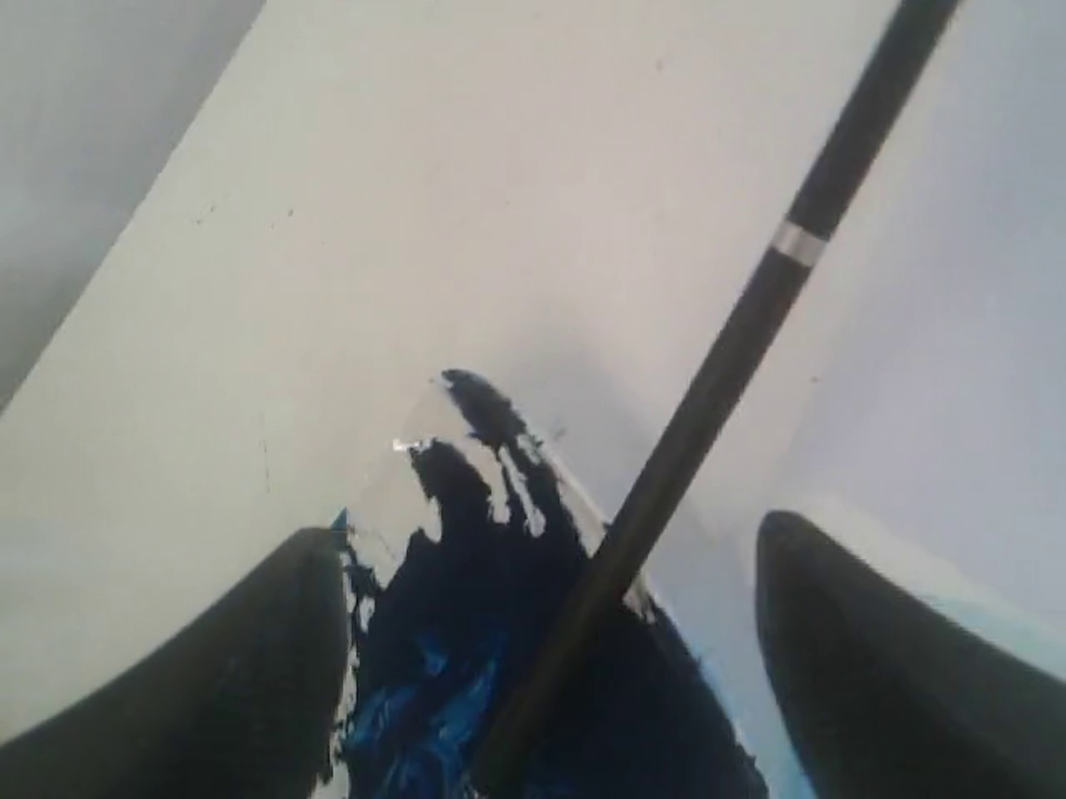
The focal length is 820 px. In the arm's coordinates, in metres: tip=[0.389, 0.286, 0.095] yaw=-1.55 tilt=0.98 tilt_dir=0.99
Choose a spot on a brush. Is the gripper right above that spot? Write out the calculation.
Brush: pixel (733, 350)
Spot straight below the gripper: (875, 559)
Error right in the picture ≈ -0.033 m
Error up in the picture ≈ 0.050 m
Picture right, in the arm's axes = (cos(yaw), sin(yaw)) = (cos(-1.55), sin(-1.55)) = (0.021, -1.000)
Picture up, in the arm's axes = (-sin(yaw), cos(yaw)) = (1.000, 0.021)
Move = error right × picture right + error up × picture up = -0.033 × (0.021, -1.000) + 0.050 × (1.000, 0.021) = (0.049, 0.034) m
Target = tip + move = (0.389, 0.286) + (0.049, 0.034) = (0.438, 0.320) m
Distance to move = √(0.049² + 0.034²) = 0.060 m
Lined up (within 0.02 m)? 0.060 ≥ 0.02, so no
